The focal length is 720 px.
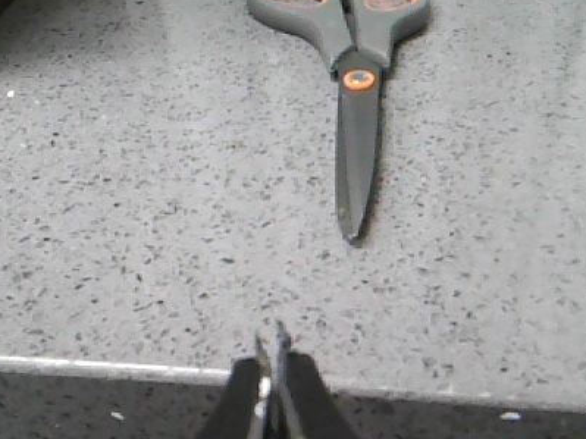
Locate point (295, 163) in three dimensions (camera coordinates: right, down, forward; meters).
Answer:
(0.001, -0.018, 0.237)

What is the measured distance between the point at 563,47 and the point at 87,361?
0.225m

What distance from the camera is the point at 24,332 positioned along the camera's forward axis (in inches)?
7.14

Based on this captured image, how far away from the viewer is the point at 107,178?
23.3 centimetres

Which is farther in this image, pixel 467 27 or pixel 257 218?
pixel 467 27

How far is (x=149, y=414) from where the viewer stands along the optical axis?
6.97 inches

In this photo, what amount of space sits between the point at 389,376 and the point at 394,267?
37 mm

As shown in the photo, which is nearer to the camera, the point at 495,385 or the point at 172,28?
the point at 495,385

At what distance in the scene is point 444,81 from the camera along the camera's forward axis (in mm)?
275

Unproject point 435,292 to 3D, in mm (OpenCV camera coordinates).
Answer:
(37, 19, 189)

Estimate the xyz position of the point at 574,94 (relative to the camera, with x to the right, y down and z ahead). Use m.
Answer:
(0.102, -0.045, 0.265)

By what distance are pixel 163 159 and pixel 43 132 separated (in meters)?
0.049

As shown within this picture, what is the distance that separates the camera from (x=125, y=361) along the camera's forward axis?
173 mm

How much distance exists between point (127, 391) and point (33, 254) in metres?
0.056

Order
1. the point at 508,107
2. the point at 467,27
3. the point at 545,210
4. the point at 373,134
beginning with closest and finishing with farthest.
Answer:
the point at 545,210
the point at 373,134
the point at 508,107
the point at 467,27

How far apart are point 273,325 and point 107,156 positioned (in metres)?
0.098

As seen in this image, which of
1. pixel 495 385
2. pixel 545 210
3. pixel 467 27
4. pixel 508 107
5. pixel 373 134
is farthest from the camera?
pixel 467 27

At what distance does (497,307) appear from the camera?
18.4 centimetres

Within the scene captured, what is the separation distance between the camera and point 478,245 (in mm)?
202

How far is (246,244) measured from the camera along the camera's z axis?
0.205m

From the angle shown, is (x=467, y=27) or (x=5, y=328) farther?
(x=467, y=27)

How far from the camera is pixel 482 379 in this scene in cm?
16.6

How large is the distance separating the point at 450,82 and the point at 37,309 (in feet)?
0.560
